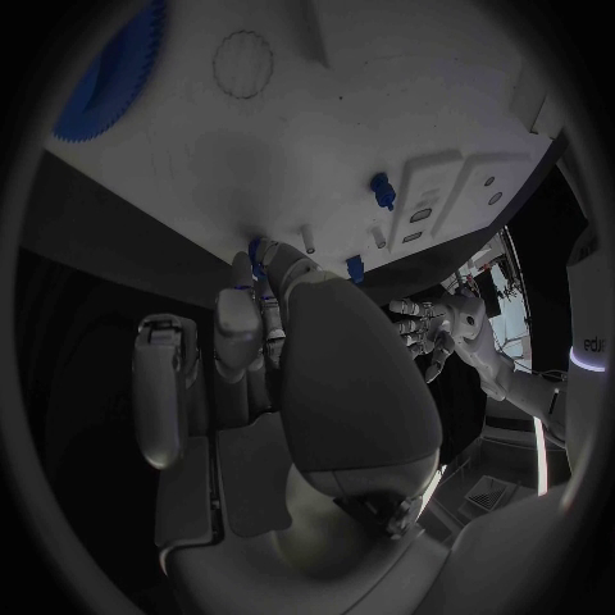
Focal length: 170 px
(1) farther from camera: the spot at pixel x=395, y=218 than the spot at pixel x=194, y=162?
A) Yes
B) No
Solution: A) Yes
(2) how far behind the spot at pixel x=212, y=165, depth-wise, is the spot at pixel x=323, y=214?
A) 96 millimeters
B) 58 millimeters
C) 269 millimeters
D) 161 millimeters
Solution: B) 58 millimeters
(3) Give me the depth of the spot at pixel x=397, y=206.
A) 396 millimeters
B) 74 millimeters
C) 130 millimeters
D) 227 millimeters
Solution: C) 130 millimeters
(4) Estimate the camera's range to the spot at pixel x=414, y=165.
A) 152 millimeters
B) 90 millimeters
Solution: B) 90 millimeters
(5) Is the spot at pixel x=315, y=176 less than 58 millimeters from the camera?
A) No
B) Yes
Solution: A) No
